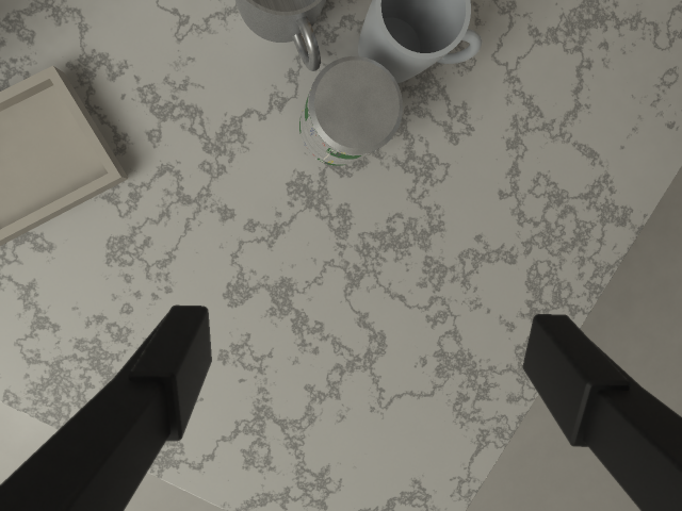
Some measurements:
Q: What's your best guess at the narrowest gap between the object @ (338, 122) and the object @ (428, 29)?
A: 18 millimetres
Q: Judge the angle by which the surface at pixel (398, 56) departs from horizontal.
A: 90 deg
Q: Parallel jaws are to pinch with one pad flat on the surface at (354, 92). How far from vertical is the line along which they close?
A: 0 deg
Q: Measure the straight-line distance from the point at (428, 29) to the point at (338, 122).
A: 163 millimetres
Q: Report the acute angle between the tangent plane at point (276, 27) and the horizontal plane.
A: 87 deg
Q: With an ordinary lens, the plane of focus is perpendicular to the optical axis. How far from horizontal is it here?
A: 11 deg
